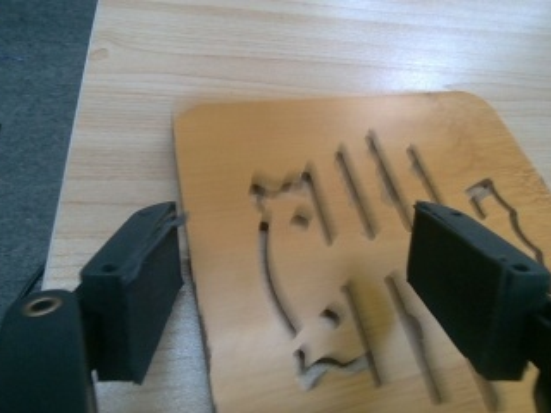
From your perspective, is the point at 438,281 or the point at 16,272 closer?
the point at 438,281

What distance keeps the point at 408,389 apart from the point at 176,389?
6.3cm

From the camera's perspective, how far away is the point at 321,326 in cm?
10.9

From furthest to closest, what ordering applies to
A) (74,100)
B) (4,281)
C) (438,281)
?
1. (74,100)
2. (4,281)
3. (438,281)

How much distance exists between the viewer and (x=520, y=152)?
0.16 m

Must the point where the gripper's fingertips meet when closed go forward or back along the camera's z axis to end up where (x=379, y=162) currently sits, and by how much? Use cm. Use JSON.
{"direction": "forward", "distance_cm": 3.1}

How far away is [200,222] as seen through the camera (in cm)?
11.8

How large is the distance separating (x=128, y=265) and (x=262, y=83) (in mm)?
114

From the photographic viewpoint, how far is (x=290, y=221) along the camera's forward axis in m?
0.12

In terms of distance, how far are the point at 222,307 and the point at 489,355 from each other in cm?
6.5

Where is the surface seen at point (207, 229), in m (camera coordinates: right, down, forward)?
(-0.021, 0.007, 0.117)

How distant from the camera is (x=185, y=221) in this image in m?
0.12

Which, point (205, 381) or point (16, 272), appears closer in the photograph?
point (205, 381)

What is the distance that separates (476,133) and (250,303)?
0.402 feet

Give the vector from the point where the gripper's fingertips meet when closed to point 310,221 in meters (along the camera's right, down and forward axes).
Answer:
(0.008, -0.002, 0.012)

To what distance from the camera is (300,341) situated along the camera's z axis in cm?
10.6

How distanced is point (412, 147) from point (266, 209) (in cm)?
6.9

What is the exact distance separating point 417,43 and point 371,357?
161 mm

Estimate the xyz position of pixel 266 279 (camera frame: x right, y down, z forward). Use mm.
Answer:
(-3, 22, 113)

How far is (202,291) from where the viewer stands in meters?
0.11

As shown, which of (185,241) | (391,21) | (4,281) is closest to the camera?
(185,241)

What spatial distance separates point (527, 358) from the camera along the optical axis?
6.9 cm

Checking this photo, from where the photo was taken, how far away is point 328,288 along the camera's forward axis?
11.5 centimetres

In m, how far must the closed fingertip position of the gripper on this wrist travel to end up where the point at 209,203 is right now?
0.03

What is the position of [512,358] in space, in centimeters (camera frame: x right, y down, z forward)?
(4.3, 2.8, 7.0)

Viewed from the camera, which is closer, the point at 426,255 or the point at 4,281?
the point at 426,255

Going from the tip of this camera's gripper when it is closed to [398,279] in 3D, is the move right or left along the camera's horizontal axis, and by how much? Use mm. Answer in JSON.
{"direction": "right", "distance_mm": 35}
